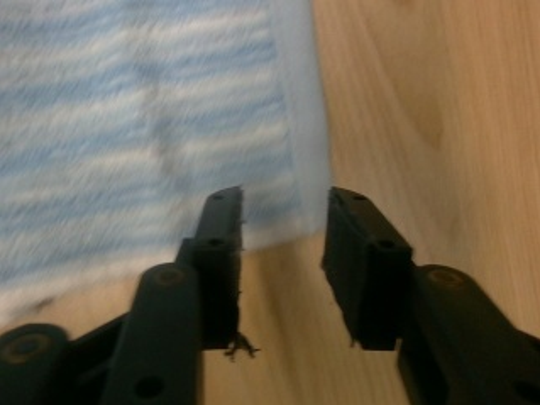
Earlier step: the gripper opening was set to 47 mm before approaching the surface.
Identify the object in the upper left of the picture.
It is a blue and white striped towel.

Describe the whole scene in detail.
A blue and white striped towel with a plain light blue border along its right side lies on a light wood-grain surface. Two dark gripper fingers reach in from the bottom of the view, with their tips apart near the towel's lower right corner. The image is slightly blurry, and nothing is visibly held between the fingers.

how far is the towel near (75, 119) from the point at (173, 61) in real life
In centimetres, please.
3.8 cm

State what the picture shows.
A robot gripper's open dark fingers are near the corner of a striped towel on a wooden surface.

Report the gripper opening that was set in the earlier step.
47 mm

